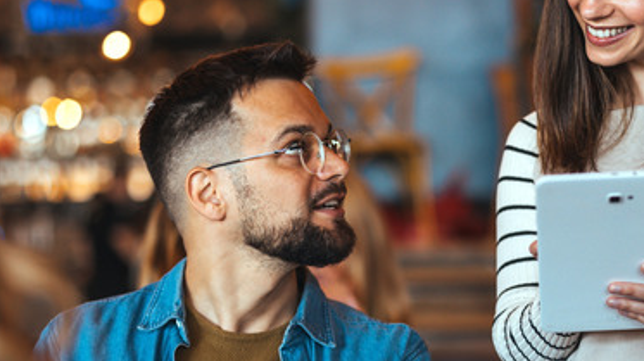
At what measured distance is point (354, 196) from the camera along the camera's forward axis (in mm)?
3805

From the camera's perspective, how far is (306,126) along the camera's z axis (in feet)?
7.31

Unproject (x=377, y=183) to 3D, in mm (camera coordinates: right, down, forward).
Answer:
(422, 26, 9230)

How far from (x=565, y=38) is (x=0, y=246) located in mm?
1162

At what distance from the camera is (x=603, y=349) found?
1805 millimetres

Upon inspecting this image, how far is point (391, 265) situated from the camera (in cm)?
377

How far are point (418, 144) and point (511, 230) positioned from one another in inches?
248

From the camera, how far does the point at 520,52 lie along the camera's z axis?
7.90m

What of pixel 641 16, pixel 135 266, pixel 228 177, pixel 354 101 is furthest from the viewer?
pixel 354 101

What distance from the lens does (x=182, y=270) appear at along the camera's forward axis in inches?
87.1

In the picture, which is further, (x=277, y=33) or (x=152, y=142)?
(x=277, y=33)

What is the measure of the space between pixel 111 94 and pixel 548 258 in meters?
11.7

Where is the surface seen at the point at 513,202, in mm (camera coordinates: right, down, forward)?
(308, 36, 1928)

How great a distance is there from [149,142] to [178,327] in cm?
45

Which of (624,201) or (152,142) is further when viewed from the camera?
(152,142)

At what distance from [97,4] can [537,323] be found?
11854mm

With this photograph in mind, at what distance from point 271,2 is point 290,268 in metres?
8.72

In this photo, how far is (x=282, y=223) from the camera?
2163 millimetres

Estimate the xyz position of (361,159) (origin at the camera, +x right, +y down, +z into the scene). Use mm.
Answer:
(277, -144, 8434)

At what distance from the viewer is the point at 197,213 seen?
2.25m

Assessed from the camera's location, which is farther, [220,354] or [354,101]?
[354,101]

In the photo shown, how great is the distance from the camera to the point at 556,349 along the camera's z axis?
182 centimetres

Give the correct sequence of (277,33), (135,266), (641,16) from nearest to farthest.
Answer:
(641,16), (135,266), (277,33)
